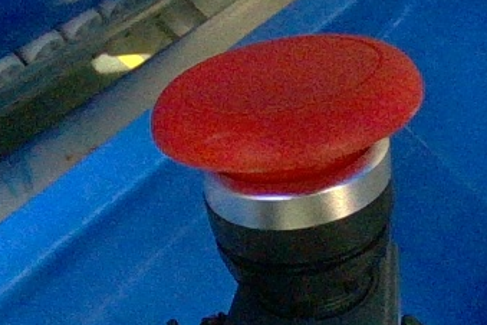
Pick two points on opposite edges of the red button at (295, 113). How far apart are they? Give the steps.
Actual span ≈ 3.9 cm
Opposite edges: (152, 134), (421, 95)
Apparent span = √((421 - 152)² + (134 - 95)²) = 272 px
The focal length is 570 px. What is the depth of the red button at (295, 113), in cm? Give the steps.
Depth = focal length · actual span / apparent span = 570 · 3.9 / 272 = 8.2 cm
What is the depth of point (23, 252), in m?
0.157
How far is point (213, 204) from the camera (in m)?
0.087
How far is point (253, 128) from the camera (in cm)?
7.5
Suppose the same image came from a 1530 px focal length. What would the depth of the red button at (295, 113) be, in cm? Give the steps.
Depth = focal length · actual span / apparent span = 1530 · 3.9 / 272 = 21.9 cm
